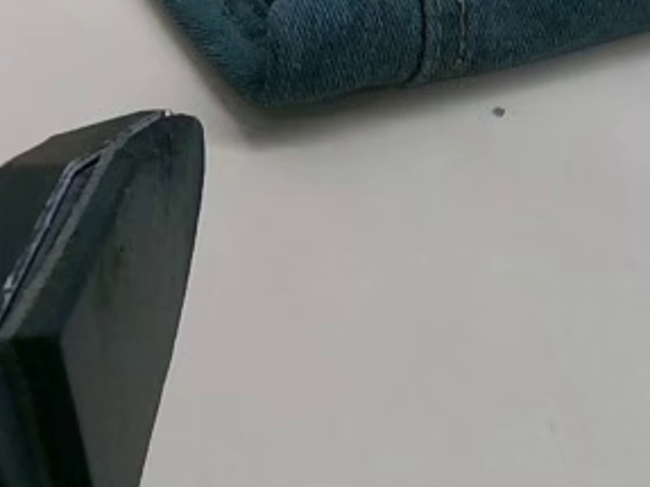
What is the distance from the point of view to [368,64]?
186 mm

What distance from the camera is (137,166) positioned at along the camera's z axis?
78 millimetres

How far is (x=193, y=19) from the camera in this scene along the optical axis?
206 mm

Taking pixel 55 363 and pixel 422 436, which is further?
pixel 422 436

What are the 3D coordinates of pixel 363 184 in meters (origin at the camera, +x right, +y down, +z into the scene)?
(0.007, -0.012, 0.179)

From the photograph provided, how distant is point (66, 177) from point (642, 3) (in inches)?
6.81

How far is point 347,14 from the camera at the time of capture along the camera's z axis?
0.183 m

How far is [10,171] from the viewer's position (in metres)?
0.076

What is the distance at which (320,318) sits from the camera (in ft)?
0.520

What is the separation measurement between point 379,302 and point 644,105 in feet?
0.277

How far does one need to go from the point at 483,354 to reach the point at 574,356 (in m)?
0.016

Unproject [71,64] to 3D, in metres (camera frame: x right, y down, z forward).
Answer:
(-0.056, -0.040, 0.200)

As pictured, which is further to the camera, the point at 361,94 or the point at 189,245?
the point at 361,94

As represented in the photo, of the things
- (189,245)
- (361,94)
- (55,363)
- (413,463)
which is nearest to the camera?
(55,363)

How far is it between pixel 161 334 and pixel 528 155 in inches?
4.61

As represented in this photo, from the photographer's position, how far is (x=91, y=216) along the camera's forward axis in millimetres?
71

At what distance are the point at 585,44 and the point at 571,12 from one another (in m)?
0.011

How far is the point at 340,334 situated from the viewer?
0.157 metres

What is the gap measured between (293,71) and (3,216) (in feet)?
0.391

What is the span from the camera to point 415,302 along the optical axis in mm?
161

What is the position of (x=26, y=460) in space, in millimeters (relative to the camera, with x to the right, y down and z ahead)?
(-21, 15, 65)

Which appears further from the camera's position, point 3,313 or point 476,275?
point 476,275

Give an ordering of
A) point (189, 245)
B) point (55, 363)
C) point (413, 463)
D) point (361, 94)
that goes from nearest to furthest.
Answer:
point (55, 363) < point (189, 245) < point (413, 463) < point (361, 94)
